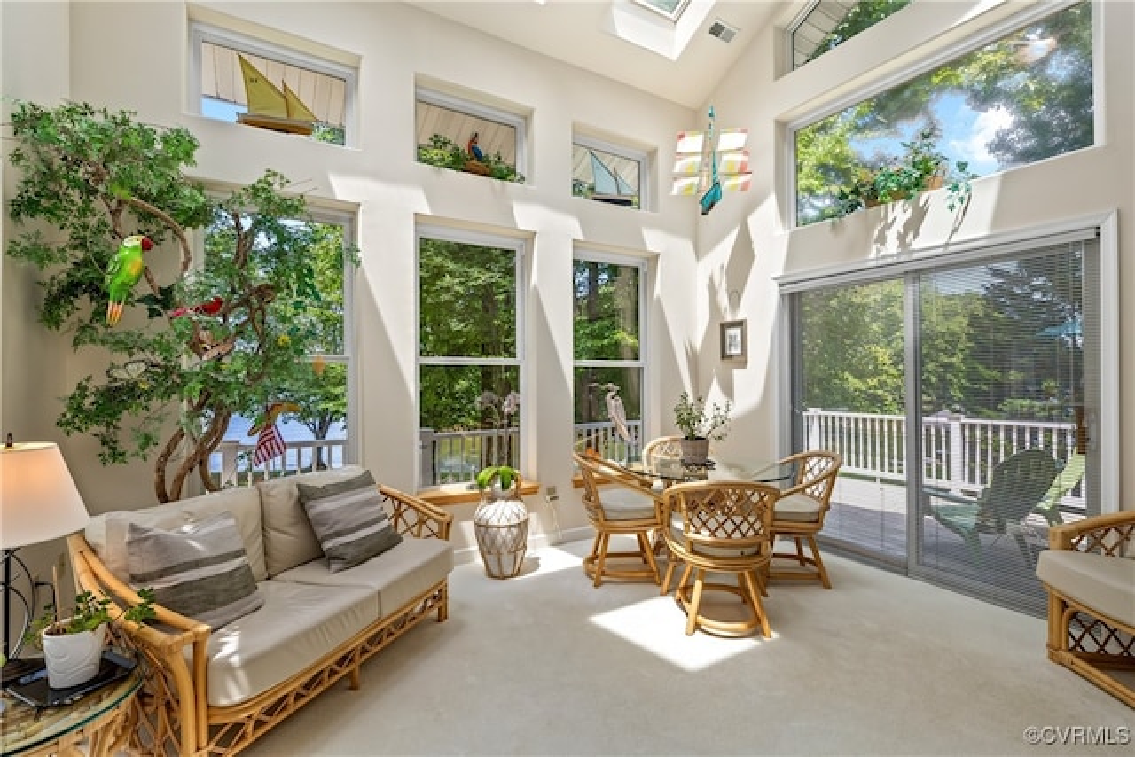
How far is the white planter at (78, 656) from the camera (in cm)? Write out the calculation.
Opposite edges: (105, 623), (51, 688)
Physical span ≈ 24.1 cm
Span in pixels = sqrt((105 - 51)^2 + (688 - 623)^2) = 85 px
Focal length ≈ 540 px
Distance from the camera = focal length * physical span / span in pixels = 540 * 24.1 / 85 = 153.1 cm
